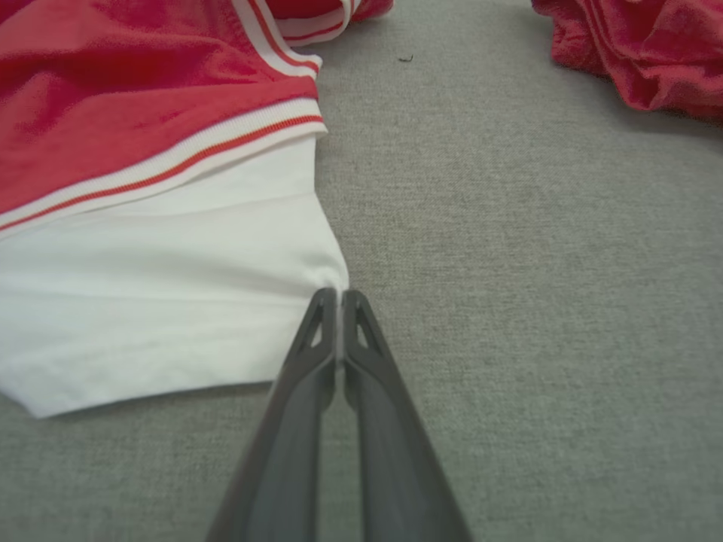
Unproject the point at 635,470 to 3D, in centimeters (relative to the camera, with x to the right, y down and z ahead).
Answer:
(7.2, 5.3, 10.3)

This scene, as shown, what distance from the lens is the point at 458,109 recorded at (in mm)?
180

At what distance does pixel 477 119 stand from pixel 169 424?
0.174m

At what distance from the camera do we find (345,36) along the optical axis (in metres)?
0.215

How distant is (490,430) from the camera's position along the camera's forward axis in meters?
0.104

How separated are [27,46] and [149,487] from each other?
0.179 meters

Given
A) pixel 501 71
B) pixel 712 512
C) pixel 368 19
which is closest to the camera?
pixel 712 512

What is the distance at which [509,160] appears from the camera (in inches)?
6.38

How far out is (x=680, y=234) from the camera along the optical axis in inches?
5.86

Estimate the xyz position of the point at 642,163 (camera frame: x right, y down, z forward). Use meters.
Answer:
(0.123, -0.047, 0.171)

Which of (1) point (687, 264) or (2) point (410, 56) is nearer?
(1) point (687, 264)

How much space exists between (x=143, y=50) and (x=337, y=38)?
0.109 meters

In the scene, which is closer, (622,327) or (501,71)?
(622,327)

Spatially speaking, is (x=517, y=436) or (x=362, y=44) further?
(x=362, y=44)

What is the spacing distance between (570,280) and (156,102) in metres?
0.176

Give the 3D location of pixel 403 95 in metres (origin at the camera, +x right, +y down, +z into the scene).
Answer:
(0.020, -0.086, 0.183)

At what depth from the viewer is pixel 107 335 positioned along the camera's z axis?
105mm

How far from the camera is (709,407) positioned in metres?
0.113

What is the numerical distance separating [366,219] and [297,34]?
4.94 inches

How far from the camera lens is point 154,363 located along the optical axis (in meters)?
0.104

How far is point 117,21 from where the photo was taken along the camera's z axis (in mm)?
155

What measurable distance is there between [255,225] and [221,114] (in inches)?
2.25

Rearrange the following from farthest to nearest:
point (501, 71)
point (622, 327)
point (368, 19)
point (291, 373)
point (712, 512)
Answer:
point (368, 19) → point (501, 71) → point (622, 327) → point (712, 512) → point (291, 373)
